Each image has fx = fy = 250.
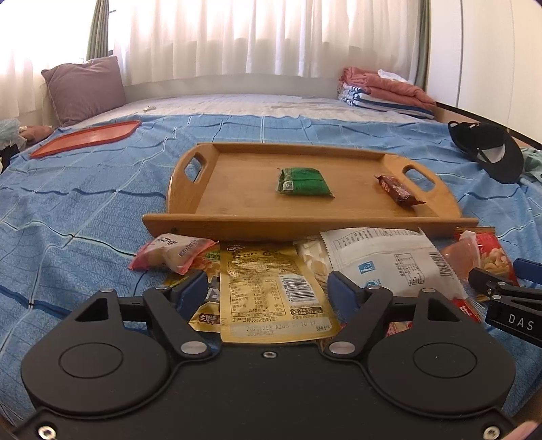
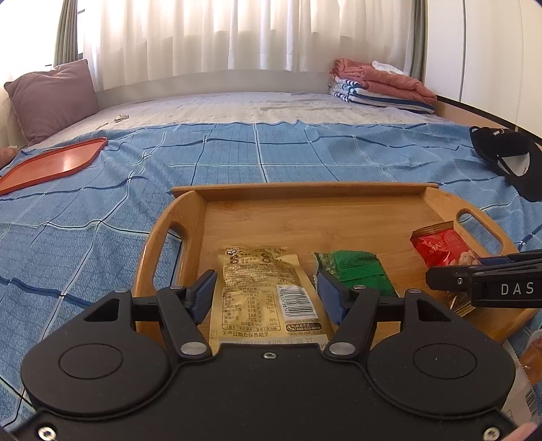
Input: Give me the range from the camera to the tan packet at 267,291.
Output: 17.5 centimeters
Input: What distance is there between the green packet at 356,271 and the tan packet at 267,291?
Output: 6.6 centimeters
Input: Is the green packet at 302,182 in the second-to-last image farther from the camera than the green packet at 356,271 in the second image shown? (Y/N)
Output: Y
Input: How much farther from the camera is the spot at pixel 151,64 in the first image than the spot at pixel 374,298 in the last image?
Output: 127.9 centimeters
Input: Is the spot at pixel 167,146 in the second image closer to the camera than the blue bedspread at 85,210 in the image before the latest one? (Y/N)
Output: N
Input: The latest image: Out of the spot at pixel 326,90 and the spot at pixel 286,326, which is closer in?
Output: The spot at pixel 286,326
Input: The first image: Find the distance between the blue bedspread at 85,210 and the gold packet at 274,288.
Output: 26.1 centimeters
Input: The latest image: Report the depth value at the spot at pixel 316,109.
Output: 91.5 centimeters
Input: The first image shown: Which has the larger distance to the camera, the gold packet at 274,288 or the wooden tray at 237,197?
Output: The wooden tray
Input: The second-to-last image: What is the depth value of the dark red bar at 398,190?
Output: 29.4 centimeters
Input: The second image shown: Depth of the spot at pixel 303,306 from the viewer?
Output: 15.9 centimeters
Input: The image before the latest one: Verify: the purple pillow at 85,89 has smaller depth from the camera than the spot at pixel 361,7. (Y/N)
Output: Y
